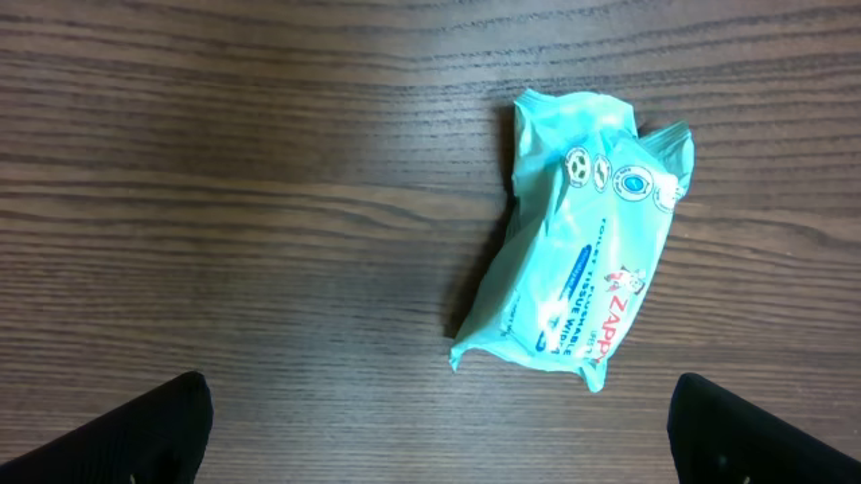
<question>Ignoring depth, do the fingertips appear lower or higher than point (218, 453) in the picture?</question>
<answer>higher</answer>
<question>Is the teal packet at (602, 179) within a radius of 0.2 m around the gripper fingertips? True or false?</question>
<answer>true</answer>
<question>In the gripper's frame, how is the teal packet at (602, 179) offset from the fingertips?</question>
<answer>right by 0.062 m, up by 0.023 m, forward by 0.083 m</answer>
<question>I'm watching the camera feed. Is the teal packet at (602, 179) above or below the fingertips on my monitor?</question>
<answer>above</answer>
